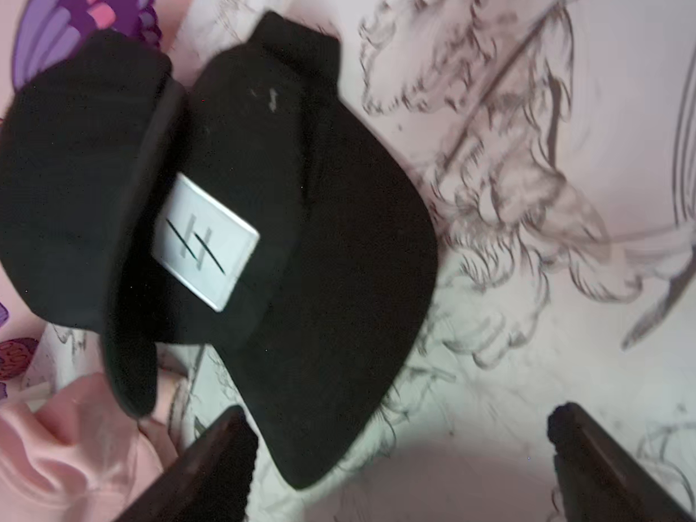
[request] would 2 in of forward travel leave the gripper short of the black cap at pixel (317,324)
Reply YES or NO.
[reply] YES
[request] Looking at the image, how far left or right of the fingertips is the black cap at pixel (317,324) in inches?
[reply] Roughly 1.6 in left for the black cap at pixel (317,324).
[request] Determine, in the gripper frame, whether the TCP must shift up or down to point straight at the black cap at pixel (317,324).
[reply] To aim directly at the black cap at pixel (317,324), the end effector must shift, in its own frame, down.
